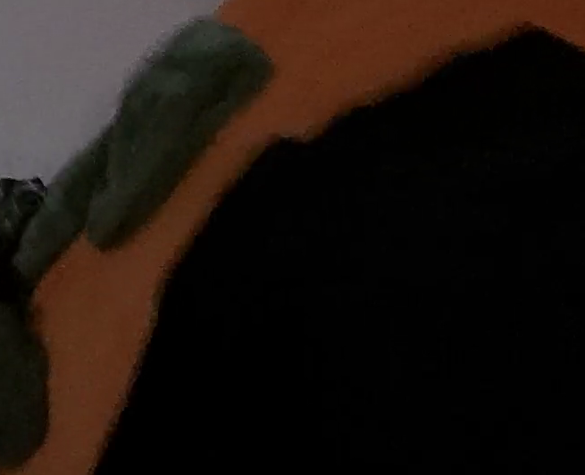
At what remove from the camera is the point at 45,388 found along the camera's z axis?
1.114 ft

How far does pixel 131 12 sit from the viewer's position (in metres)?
0.675

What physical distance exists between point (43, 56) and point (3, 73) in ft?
0.180

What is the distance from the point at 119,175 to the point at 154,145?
0.030m

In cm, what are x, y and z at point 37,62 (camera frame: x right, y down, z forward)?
(-32.0, -23.4, 62.0)

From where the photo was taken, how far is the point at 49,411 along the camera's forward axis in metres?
0.330

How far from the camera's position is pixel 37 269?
1.435ft

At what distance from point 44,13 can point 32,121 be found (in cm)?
14.4

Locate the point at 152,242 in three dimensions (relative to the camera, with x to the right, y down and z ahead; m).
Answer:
(-0.092, 0.001, 0.356)

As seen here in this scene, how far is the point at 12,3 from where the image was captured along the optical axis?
23.29 inches

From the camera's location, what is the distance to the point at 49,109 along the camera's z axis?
2.085 ft

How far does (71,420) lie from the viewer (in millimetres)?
314

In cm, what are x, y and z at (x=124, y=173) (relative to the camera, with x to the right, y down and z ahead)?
(-10.8, -4.4, 34.4)

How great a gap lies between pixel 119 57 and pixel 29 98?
12.7cm

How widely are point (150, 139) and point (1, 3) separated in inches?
17.60

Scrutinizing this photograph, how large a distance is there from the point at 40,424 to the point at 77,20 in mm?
529

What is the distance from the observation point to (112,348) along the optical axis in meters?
0.325

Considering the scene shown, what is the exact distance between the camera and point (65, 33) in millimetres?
635
